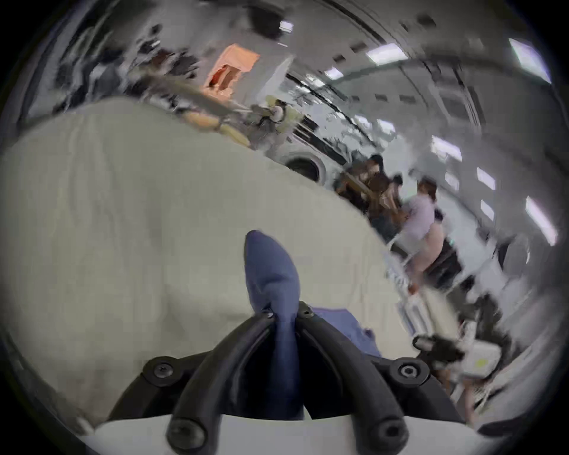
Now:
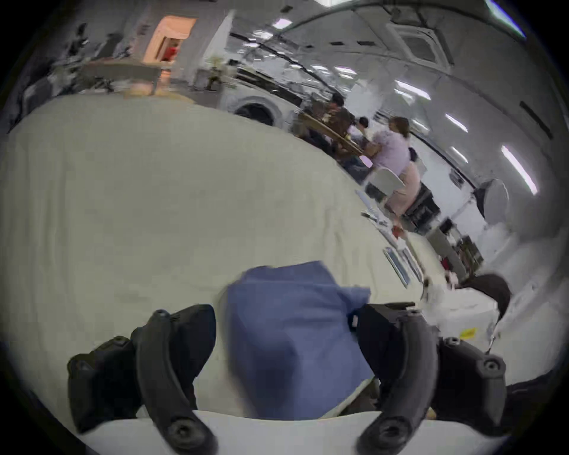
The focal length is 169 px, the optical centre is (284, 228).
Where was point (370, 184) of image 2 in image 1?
[395, 245]
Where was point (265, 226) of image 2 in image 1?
[315, 279]
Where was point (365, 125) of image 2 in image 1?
[399, 183]
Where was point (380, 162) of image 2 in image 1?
[407, 223]
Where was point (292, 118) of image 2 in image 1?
[334, 175]
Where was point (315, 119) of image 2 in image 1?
[354, 179]
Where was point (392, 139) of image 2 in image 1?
[420, 202]
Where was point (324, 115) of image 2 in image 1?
[363, 174]
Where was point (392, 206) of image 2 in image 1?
[415, 263]
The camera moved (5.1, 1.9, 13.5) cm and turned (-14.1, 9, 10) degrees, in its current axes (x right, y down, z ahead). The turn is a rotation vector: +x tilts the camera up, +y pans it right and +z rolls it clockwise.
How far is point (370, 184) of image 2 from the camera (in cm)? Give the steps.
Same point in image 1: (395, 245)
Lens distortion: too large to triangulate
Depth ≈ 126.9 cm
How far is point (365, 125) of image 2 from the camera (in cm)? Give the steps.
Same point in image 1: (399, 183)
Lens distortion: too large to triangulate
Depth ≈ 233.3 cm
